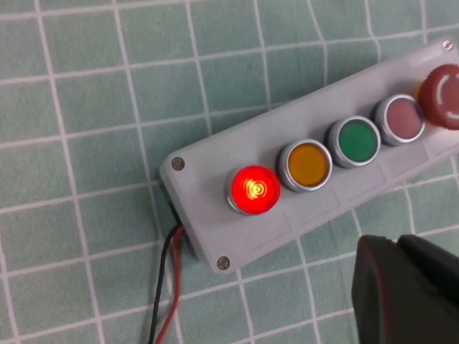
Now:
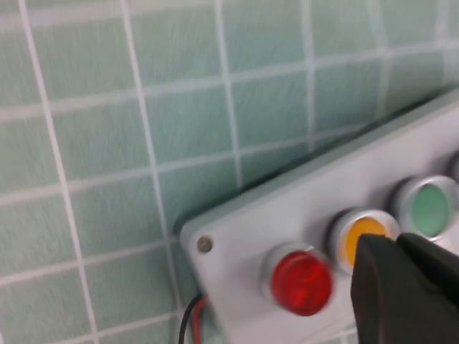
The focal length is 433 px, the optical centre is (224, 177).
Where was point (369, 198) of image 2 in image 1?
[309, 135]
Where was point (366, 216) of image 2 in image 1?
[303, 143]
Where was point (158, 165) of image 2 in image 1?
[142, 122]
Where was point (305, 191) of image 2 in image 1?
[258, 127]
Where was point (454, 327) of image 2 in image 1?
on the gripper
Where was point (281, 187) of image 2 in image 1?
[239, 124]
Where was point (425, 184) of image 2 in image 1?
[350, 120]
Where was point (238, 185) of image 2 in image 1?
hidden
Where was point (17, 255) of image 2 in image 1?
[22, 193]
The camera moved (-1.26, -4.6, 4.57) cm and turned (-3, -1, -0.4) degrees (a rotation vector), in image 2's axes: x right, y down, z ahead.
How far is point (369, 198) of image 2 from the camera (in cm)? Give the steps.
Same point in image 1: (309, 135)
Lens distortion: small
Corrected for the turn = (309, 135) rotated by (3, 1, 0.4) degrees = (318, 112)
Shift in y = 112 - 198 = -86 px
Pixels from centre = 112 - 177 = -65 px
Depth = (focal length × move down - pixels from centre × move ahead) / shift = (433 × (-4.6) - (-65) × 4.57) / (-86) = (-1991.8 - (-297.05)) / (-86) = -1694.75 / (-86) = 19.7 cm
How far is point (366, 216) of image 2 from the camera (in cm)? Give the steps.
Same point in image 1: (303, 143)
Lens distortion: small
Corrected for the turn = (303, 143) rotated by (3, 1, 0.4) degrees = (312, 121)
Shift in y = 121 - 216 = -95 px
Pixels from centre = 121 - 177 = -56 px
Depth = (focal length × move down - pixels from centre × move ahead) / shift = (433 × (-4.6) - (-56) × 4.57) / (-95) = (-1991.8 - (-255.92)) / (-95) = -1735.88 / (-95) = 18.3 cm
